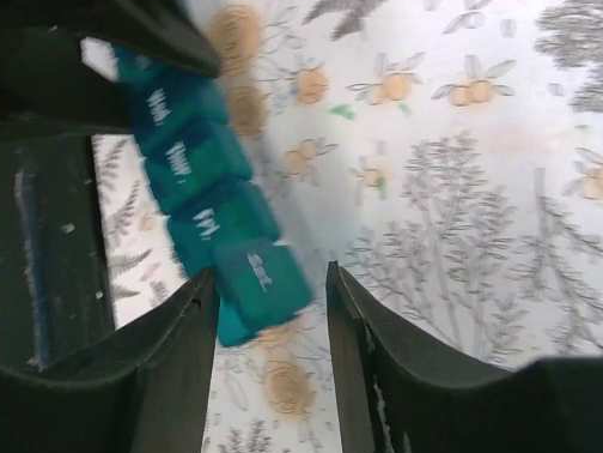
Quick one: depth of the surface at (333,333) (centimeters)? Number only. 13.5
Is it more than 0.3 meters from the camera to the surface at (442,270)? no
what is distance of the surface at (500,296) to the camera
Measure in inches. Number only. 7.8
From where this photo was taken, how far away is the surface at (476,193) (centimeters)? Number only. 20.2
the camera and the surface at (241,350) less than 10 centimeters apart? no
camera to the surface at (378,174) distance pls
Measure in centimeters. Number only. 22.0
